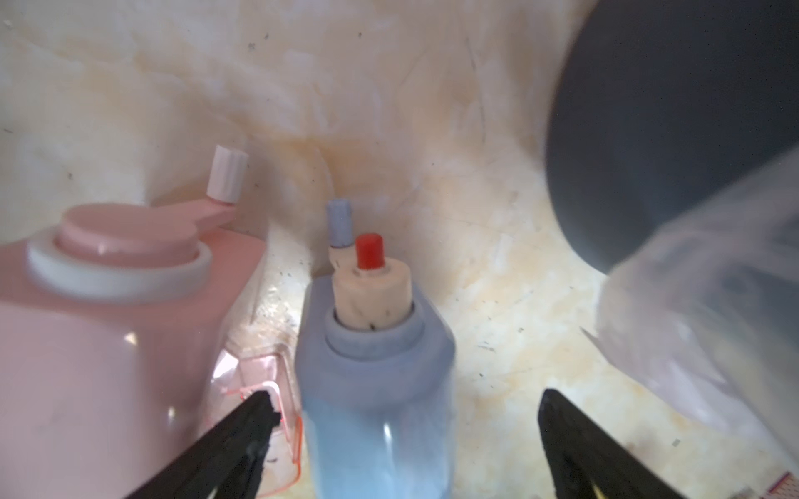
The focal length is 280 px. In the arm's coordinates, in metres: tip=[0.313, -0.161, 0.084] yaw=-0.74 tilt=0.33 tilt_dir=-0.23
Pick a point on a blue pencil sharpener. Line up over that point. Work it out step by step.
Blue pencil sharpener: at (371, 389)
Where the gripper would land: (404, 405)
Error right in the picture ≈ -0.012 m
Error up in the picture ≈ 0.018 m
Picture right, in the arm's axes = (cos(yaw), sin(yaw)) = (cos(-0.74), sin(-0.74)) = (0.738, -0.674)
Picture up, in the arm's axes = (-sin(yaw), cos(yaw)) = (0.674, 0.738)
Move = error right × picture right + error up × picture up = -0.012 × (0.738, -0.674) + 0.018 × (0.674, 0.738) = (0.003, 0.021) m
Goal = tip + move = (0.313, -0.161) + (0.003, 0.021) = (0.316, -0.140) m
Length of the move = √(0.003² + 0.021²) = 0.021 m
Lined up before moving (within 0.02 m)? 0.021 ≥ 0.02, so no
